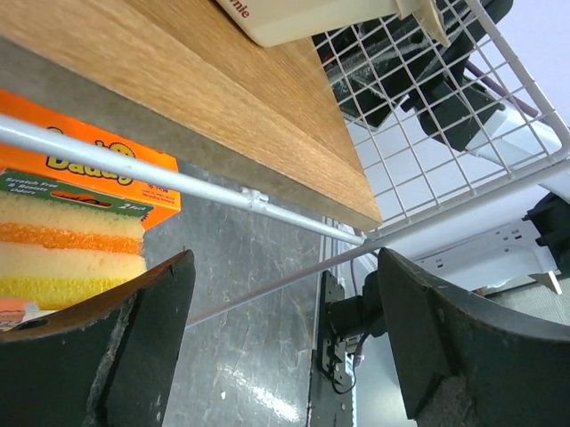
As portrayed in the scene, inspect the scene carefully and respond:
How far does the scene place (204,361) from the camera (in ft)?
1.171

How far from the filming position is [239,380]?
385 mm

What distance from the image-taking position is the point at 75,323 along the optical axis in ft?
0.245

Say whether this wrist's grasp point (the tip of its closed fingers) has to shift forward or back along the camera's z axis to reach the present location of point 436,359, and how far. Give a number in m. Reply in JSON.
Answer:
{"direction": "back", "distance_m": 0.059}

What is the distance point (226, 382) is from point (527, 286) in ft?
14.831

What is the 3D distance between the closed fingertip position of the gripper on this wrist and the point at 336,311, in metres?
0.468

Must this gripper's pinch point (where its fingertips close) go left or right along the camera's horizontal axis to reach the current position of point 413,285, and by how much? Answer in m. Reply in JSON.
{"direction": "right", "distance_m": 0.040}

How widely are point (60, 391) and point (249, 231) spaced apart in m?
0.461

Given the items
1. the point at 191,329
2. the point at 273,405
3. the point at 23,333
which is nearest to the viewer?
the point at 23,333

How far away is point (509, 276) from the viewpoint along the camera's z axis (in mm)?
467

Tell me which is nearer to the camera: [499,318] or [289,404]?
[499,318]

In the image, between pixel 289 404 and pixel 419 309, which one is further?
pixel 289 404

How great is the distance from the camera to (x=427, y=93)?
0.314 m

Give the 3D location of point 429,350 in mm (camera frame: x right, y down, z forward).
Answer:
(38, 38, 95)

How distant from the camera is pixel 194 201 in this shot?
0.447m

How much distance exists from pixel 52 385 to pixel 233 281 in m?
0.390

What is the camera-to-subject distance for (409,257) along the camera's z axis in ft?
2.946

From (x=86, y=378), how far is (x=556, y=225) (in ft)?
1.690

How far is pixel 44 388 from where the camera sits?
0.193 ft

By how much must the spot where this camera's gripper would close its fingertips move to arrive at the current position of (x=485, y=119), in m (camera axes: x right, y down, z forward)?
(0.189, -0.110, 0.181)

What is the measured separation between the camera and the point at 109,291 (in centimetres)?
10.0

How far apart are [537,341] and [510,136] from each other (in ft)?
1.174

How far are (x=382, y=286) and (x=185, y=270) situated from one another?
7.9 centimetres

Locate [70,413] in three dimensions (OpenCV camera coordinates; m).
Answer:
(-0.043, 0.039, 0.067)

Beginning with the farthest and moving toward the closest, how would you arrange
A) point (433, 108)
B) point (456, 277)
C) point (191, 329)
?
1. point (456, 277)
2. point (191, 329)
3. point (433, 108)

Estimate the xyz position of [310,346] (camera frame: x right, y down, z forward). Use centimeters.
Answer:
(3.0, 20.1, 52.9)

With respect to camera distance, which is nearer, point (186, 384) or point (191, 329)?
point (186, 384)
